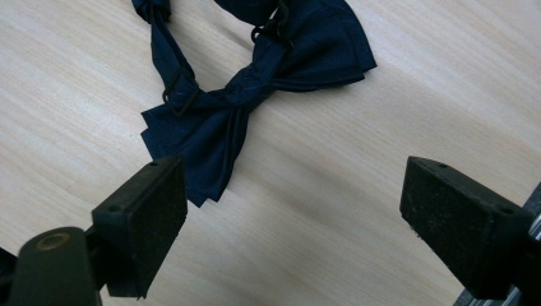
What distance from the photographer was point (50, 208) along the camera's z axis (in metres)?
0.154

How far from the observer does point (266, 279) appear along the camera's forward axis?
15.1 cm

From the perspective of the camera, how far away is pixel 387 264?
14.7cm

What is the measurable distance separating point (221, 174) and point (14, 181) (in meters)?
0.120

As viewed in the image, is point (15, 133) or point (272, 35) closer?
point (272, 35)

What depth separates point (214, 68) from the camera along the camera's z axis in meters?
0.142

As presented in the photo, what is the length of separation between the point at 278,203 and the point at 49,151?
0.129 m

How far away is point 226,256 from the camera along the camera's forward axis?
15.1 centimetres

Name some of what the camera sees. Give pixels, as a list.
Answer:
- bow tie [255,89]

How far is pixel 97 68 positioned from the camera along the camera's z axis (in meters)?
0.145

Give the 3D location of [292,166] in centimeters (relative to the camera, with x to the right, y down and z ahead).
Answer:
(1.2, 0.7, 14.5)

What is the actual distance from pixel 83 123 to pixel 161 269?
0.091 m

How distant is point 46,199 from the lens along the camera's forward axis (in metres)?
0.153

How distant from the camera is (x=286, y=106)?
0.466 feet

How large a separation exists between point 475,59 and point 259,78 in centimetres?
10.7

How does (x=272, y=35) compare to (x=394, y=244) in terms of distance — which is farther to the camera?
(x=394, y=244)

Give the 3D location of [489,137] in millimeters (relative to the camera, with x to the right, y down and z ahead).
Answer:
(110, -8, 139)
